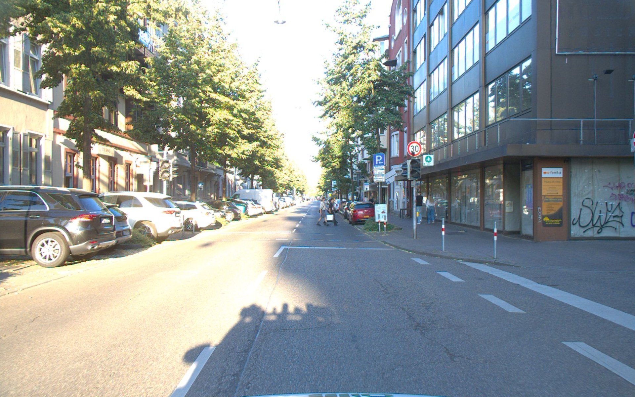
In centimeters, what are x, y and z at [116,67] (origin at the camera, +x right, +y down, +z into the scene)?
(-610, -360, 1576)

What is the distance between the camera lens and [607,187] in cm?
1820

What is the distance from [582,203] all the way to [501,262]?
639 centimetres

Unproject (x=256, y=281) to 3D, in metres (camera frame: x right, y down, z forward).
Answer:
(-1.23, 1.51, 9.86)

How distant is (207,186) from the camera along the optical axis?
5986 centimetres

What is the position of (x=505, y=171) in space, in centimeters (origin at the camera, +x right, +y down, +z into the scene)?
(739, -93, 2155)

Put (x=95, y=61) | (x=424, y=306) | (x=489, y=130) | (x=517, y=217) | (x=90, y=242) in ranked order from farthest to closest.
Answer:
(x=489, y=130) → (x=517, y=217) → (x=95, y=61) → (x=90, y=242) → (x=424, y=306)

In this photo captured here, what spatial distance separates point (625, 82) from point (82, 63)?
17.5 meters

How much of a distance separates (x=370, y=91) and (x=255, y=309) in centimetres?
2487

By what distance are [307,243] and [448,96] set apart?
1529 centimetres

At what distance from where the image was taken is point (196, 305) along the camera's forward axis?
301 inches

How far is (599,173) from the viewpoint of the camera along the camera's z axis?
59.6 feet

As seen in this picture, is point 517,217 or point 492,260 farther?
point 517,217

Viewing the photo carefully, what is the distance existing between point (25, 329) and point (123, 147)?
29236 millimetres

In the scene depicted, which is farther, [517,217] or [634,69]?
[517,217]

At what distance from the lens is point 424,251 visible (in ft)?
52.7

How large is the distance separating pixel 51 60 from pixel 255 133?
23396 millimetres

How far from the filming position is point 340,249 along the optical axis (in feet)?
55.6

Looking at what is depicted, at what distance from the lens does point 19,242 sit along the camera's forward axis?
12078 mm

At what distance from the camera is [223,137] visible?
112 feet

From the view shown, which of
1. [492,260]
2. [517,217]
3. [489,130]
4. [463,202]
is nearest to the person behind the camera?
[492,260]

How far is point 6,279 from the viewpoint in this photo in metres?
10.4

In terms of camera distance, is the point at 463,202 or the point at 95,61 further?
the point at 463,202
